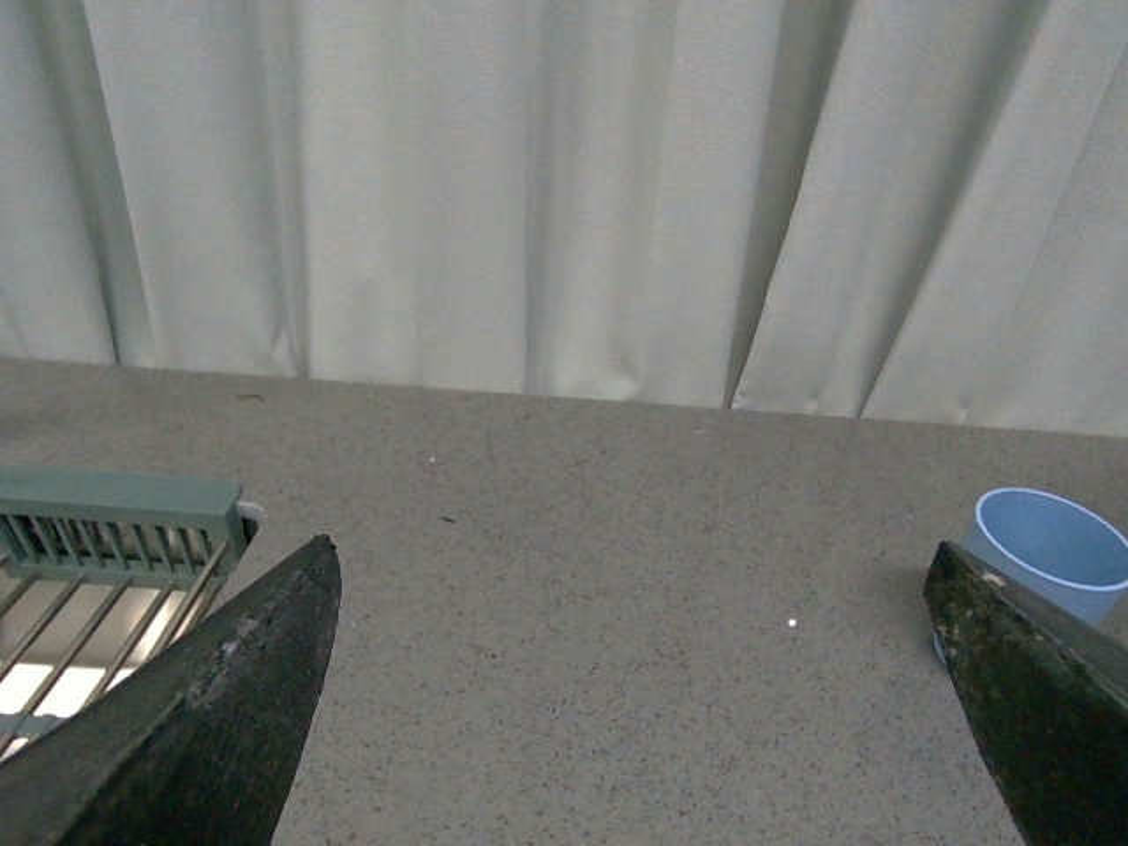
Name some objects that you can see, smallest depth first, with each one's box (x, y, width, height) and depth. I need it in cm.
1. blue cup: [961, 488, 167, 138], 42.1 cm
2. green dish rack: [0, 467, 261, 291], 51.1 cm
3. white curtain: [0, 0, 1128, 435], 57.0 cm

